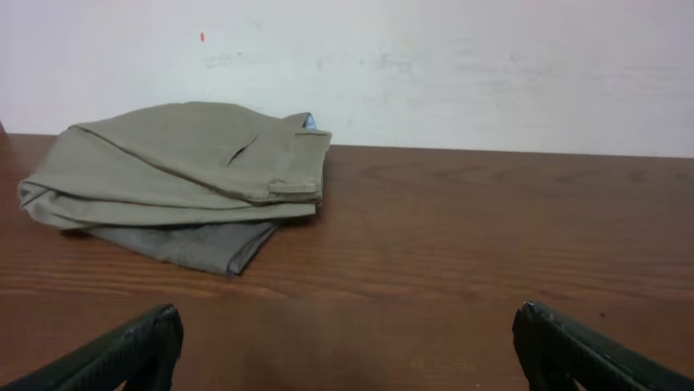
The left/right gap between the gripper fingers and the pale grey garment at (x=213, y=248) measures 0.13 m to the left.
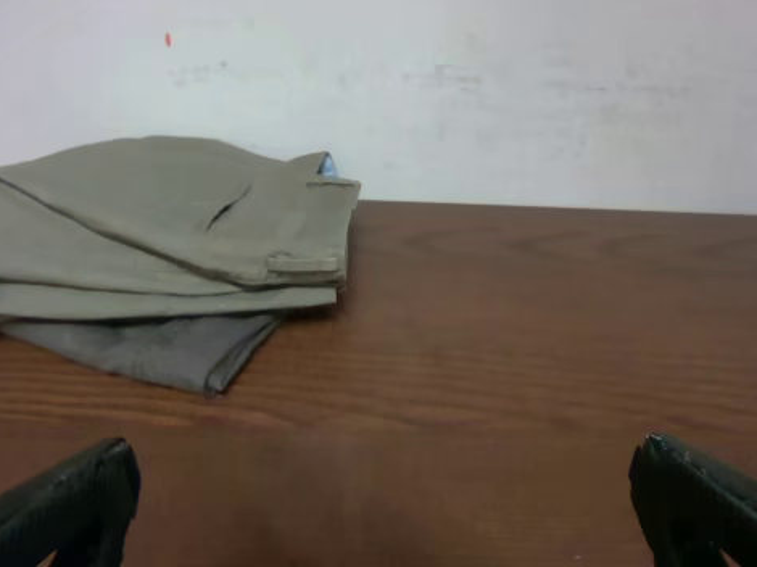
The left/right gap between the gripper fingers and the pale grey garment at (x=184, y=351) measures 0.13 m to the left.
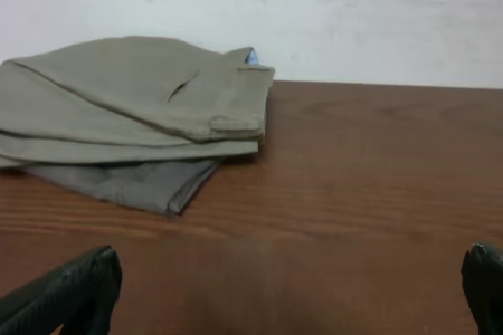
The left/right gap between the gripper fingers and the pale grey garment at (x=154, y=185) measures 0.13 m to the left.
